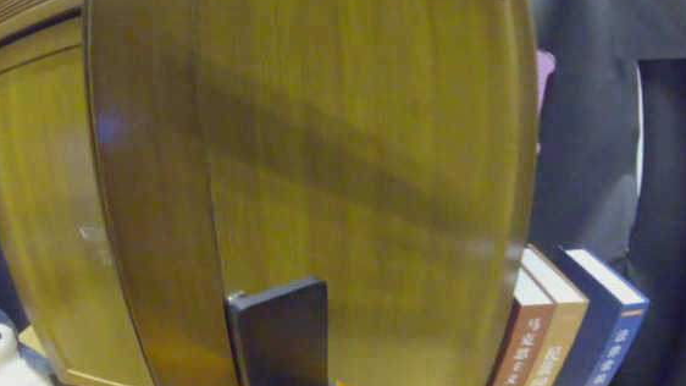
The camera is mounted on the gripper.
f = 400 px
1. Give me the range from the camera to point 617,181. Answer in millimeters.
approximately 870 millimeters
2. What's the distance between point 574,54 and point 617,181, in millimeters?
approximately 386 millimeters
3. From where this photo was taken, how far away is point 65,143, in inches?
approximately 11.5 inches
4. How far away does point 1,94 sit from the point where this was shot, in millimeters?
approximately 279 millimeters
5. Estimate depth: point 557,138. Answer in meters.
approximately 0.891 meters
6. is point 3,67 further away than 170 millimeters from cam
yes
